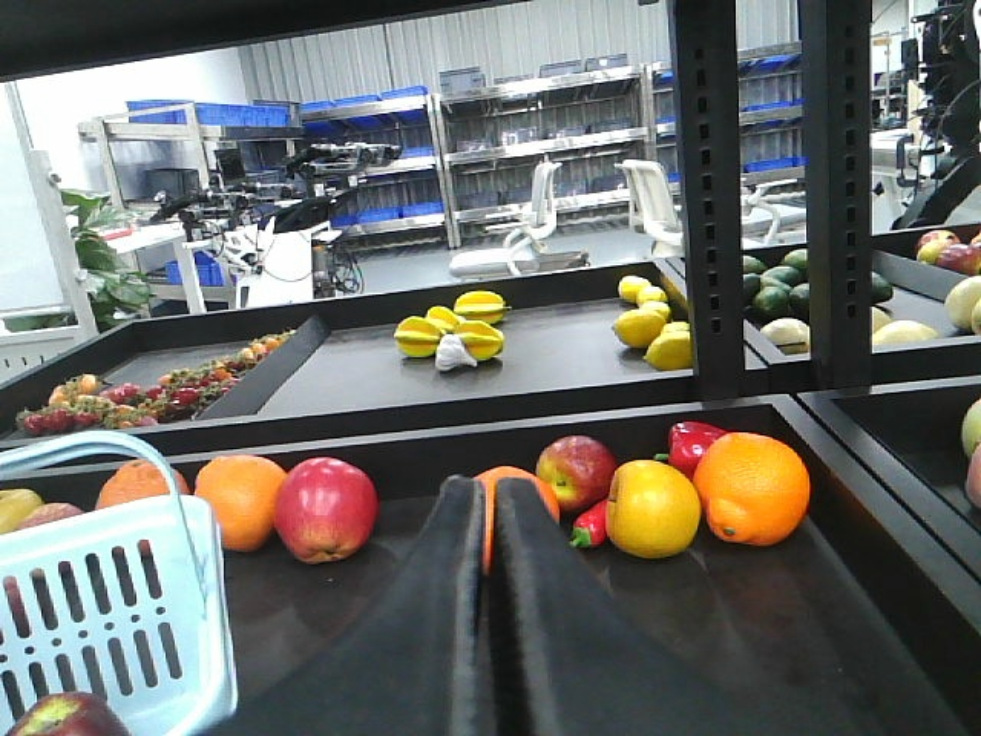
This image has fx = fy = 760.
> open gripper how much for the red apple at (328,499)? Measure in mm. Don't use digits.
ninety-three millimetres
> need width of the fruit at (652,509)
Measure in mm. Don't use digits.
seventy-six millimetres
